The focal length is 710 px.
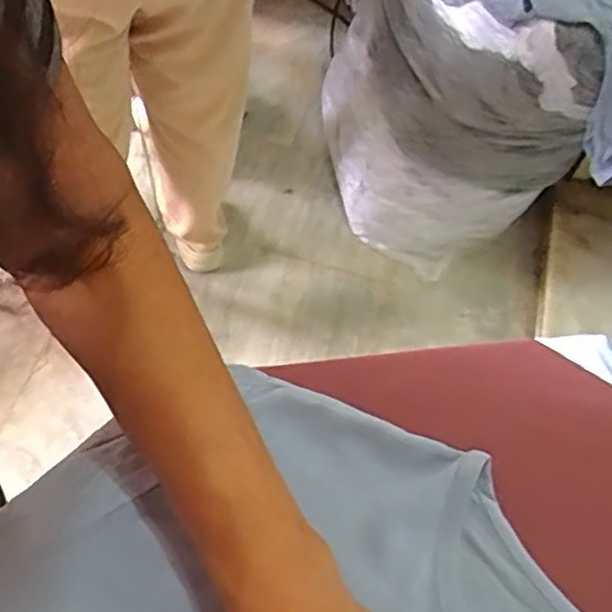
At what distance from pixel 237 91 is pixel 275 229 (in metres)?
0.486

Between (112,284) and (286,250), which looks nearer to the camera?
(112,284)

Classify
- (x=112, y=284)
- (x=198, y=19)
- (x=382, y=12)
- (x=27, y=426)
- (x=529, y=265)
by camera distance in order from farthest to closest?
(x=529, y=265) > (x=382, y=12) > (x=27, y=426) > (x=198, y=19) > (x=112, y=284)

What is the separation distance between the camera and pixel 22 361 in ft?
4.105

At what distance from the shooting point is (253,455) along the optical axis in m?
0.313

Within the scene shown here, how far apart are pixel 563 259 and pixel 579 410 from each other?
1.171 metres

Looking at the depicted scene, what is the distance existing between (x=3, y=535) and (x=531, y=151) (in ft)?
3.801

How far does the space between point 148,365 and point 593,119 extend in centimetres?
99.1

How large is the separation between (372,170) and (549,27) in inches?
18.30

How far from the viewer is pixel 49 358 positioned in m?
1.265

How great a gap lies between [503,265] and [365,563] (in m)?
1.229

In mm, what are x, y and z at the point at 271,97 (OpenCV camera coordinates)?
(-84, -498, 1674)

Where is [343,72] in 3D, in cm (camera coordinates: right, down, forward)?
(7.9, -49.4, 149.2)

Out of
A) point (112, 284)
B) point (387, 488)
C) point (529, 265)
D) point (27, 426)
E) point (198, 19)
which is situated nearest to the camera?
point (112, 284)

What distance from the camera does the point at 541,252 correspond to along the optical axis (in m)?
1.506

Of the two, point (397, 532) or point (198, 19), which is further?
point (198, 19)

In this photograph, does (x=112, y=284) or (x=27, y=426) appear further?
(x=27, y=426)

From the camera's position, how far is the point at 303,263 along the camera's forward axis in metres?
1.426

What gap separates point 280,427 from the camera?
0.374 m

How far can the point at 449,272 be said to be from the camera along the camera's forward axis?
1.461m

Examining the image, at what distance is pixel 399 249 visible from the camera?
147.3cm

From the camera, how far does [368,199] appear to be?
4.768 feet

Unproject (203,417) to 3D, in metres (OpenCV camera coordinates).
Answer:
(-0.046, 0.049, 0.311)
